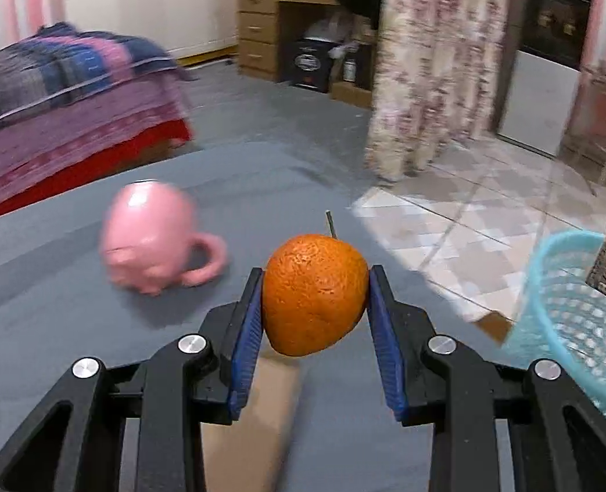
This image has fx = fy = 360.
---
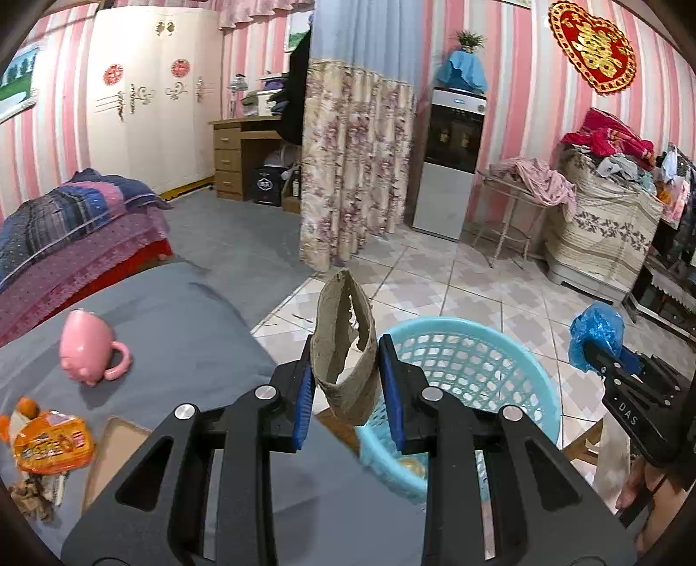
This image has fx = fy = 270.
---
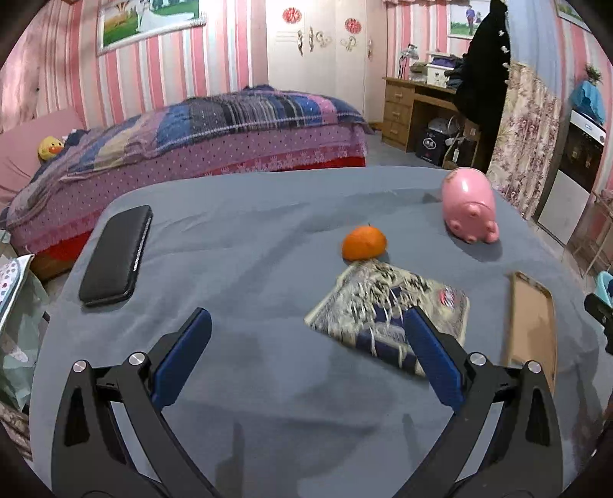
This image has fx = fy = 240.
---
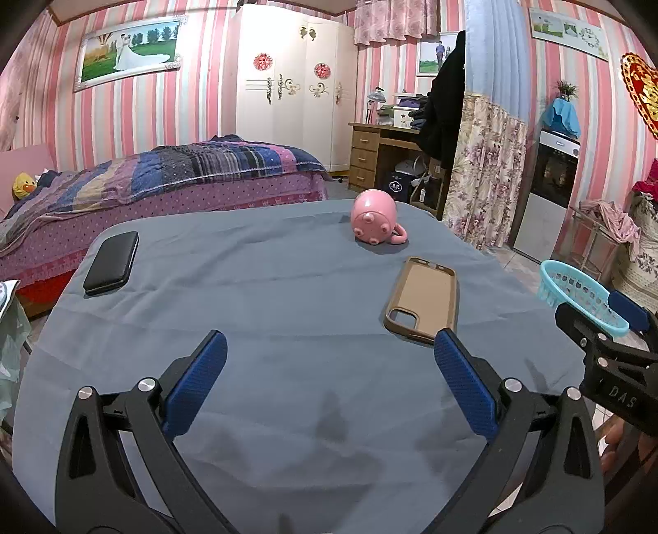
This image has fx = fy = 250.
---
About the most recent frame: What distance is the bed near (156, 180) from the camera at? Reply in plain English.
I'd say 905 mm.

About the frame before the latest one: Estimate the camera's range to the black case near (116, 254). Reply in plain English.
It's about 207 mm away.

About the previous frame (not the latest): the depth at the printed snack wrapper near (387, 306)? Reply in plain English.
Approximately 174 mm.

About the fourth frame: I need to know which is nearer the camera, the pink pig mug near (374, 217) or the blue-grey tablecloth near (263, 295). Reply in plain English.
Pretty sure it's the blue-grey tablecloth.

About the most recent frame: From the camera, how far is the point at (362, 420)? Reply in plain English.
Roughly 162 mm from the viewpoint.

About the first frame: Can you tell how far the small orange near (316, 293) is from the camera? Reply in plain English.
103 mm.

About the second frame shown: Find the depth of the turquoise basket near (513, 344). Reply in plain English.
311 mm from the camera.

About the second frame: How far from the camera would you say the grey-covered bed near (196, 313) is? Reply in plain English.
I'd say 326 mm.

